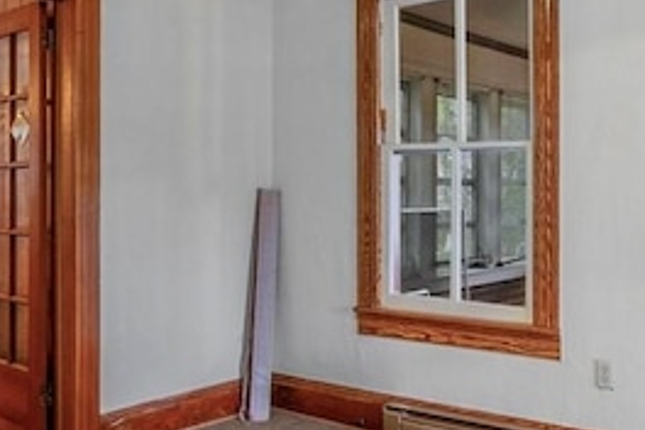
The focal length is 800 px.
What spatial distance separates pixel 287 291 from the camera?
4612 millimetres

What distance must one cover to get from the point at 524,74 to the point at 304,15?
55.1 inches

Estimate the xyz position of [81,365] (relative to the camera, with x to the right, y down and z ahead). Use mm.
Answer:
(-1079, 686, 3829)

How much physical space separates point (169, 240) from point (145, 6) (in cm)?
118

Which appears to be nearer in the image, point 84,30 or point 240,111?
point 84,30

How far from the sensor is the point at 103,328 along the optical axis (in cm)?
395

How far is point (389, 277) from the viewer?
13.9 feet

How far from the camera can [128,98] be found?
4013 millimetres

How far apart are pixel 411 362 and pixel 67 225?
1765 mm

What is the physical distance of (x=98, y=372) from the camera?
12.8ft

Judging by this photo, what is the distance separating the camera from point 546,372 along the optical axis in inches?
139

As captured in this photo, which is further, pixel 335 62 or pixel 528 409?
pixel 335 62

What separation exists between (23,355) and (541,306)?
2.50 meters

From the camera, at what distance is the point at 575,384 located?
3420 mm

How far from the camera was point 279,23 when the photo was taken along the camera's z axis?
15.2 ft

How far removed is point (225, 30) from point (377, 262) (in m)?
1.51

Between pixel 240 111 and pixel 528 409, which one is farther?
pixel 240 111

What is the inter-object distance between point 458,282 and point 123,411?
175cm

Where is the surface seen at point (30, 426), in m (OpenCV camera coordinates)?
(-1.36, 1.00, 4.00)

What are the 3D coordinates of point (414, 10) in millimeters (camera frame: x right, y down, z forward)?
(491, -1072, 4158)

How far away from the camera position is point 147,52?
409cm
